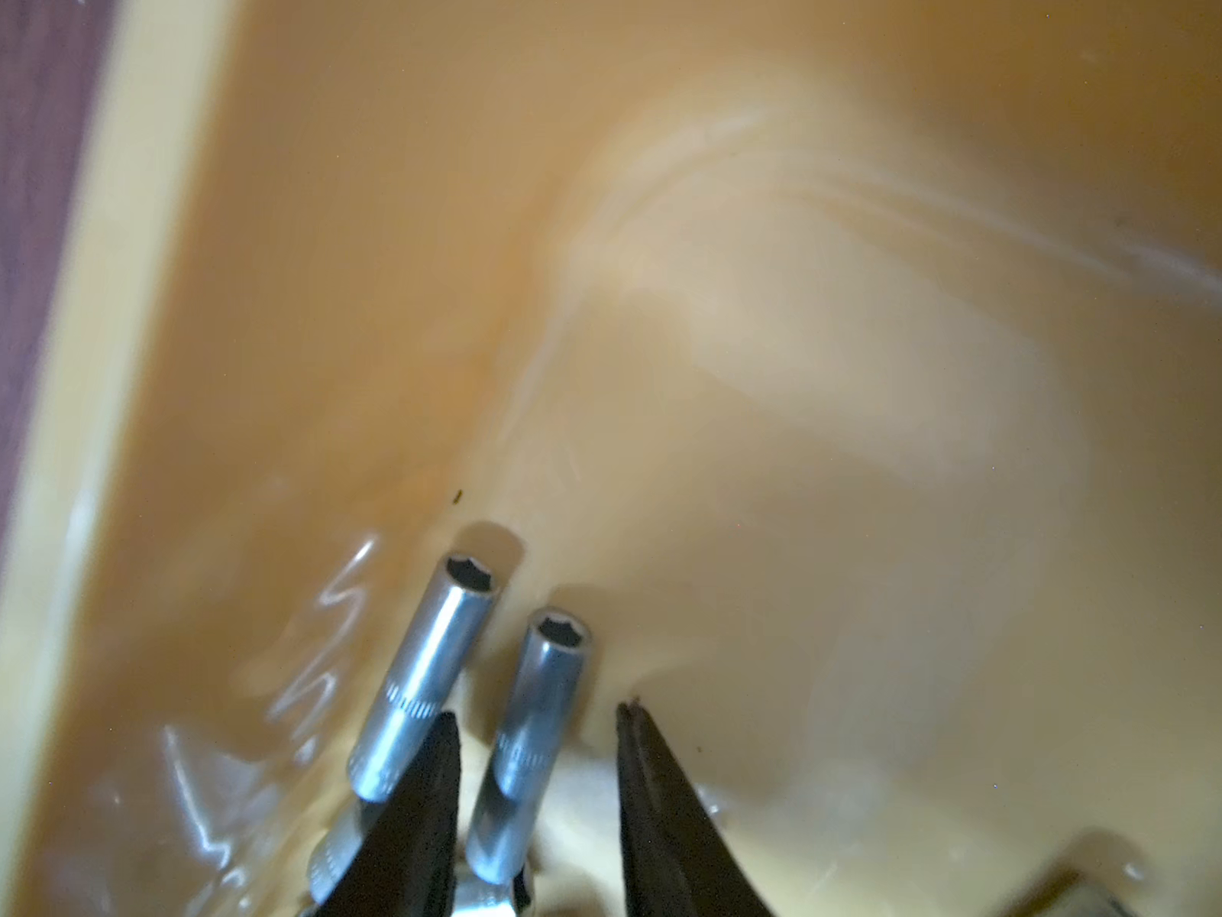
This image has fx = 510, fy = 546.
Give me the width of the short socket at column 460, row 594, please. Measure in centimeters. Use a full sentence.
For the short socket at column 460, row 594, the width is 1 cm.
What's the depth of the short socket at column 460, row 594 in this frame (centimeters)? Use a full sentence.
Along the camera's viewing axis, the short socket at column 460, row 594 is 9 cm out.
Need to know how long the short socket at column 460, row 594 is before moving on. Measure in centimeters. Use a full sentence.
Based on the photo, the length of the short socket at column 460, row 594 is estimated at 5 cm.
